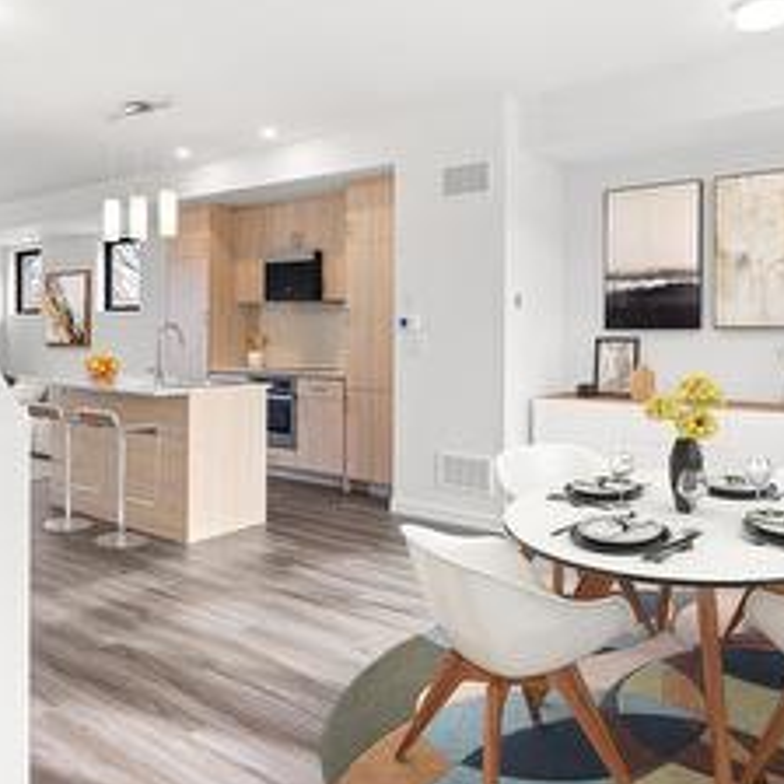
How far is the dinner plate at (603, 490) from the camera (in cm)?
282.3
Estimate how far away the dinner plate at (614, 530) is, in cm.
228.9
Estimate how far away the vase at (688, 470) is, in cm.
266.4
